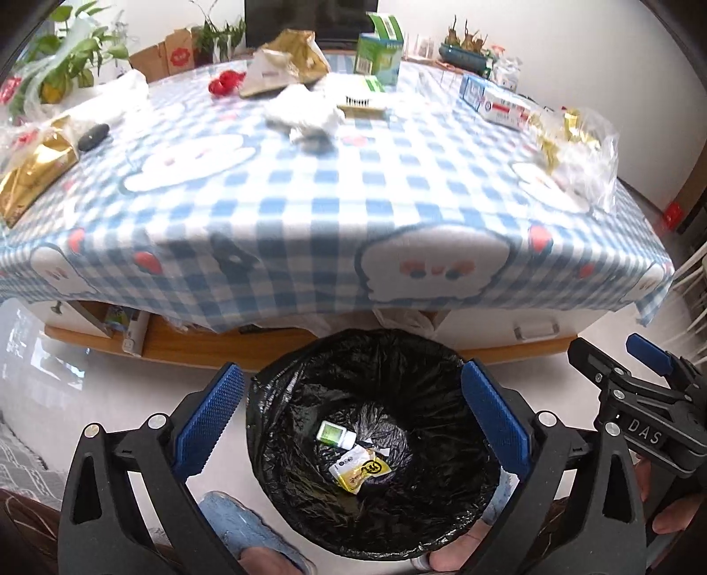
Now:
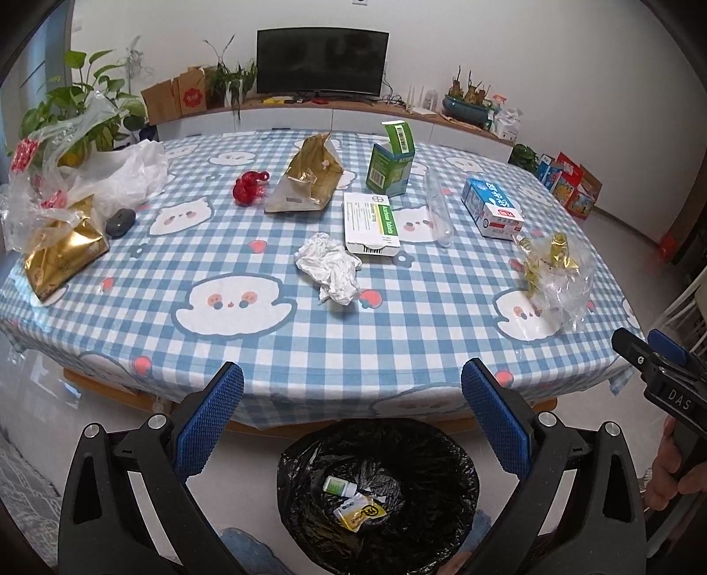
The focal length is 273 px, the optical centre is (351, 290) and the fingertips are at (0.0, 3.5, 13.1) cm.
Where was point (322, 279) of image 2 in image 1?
[293, 119]
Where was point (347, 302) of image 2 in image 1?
[320, 129]
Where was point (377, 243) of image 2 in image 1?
[362, 96]
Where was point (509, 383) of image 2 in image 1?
[547, 246]
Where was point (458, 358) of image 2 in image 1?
[476, 201]
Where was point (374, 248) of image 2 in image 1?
[358, 100]
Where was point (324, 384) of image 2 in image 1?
[282, 214]
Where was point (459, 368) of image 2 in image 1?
[480, 212]
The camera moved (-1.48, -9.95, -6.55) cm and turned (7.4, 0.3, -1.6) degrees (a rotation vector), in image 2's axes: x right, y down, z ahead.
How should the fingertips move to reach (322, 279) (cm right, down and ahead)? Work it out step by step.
Same point in image 1: (293, 119)
Lens distortion: too large to triangulate
Depth: about 25.9 cm
Right of the camera = (x - centre x) * depth / focal length = (322 - 351) * 25.9 / 273 = -2.8 cm
Down from the camera = (y - centre y) * depth / focal length = (279 - 290) * 25.9 / 273 = -1.0 cm
Offset = (right, down, depth) - fingertips = (-2.8, -1.0, 25.9) - (0.0, 3.5, 13.1) = (-2.8, -4.5, 12.8) cm
Between the fingers? no
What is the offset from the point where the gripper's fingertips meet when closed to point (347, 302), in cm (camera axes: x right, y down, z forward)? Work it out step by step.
Same point in image 1: (320, 129)
Lens distortion: too large to triangulate
Depth: about 23.3 cm
Right of the camera = (x - centre x) * depth / focal length = (347 - 351) * 23.3 / 273 = -0.3 cm
Down from the camera = (y - centre y) * depth / focal length = (302 - 290) * 23.3 / 273 = 1.0 cm
Offset = (right, down, depth) - fingertips = (-0.3, 1.0, 23.3) - (0.0, 3.5, 13.1) = (-0.3, -2.5, 10.2) cm
Between the fingers? no
